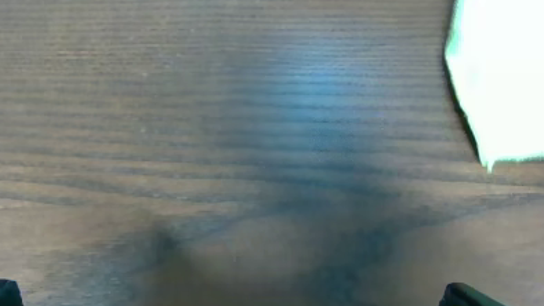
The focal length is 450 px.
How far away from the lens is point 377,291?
0.175 m

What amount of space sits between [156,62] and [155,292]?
10.8 cm

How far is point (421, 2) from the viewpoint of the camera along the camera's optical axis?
239mm

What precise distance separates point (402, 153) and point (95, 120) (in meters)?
0.137

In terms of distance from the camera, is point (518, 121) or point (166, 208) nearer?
point (166, 208)

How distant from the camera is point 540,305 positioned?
17.8cm

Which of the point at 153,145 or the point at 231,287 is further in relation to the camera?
the point at 153,145

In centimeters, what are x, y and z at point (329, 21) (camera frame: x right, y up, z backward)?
(2.8, 6.7, -23.0)

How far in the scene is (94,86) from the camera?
0.206m

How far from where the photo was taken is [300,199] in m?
0.189

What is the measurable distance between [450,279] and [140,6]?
192 mm

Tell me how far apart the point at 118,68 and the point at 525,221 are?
0.190 metres

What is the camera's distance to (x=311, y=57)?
22.0 cm

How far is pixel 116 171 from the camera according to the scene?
0.618 ft

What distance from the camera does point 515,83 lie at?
0.219 meters

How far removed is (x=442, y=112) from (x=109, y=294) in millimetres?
162

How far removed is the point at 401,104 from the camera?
21.1 cm

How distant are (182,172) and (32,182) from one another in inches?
2.58

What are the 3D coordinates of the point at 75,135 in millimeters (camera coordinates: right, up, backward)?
(-89, 8, -195)

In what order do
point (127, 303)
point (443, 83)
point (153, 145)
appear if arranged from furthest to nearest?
point (443, 83)
point (153, 145)
point (127, 303)

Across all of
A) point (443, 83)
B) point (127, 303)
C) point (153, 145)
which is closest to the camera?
point (127, 303)

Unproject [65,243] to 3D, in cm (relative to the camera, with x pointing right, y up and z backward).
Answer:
(-8.4, -3.7, -17.4)

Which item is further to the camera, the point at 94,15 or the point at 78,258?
the point at 94,15
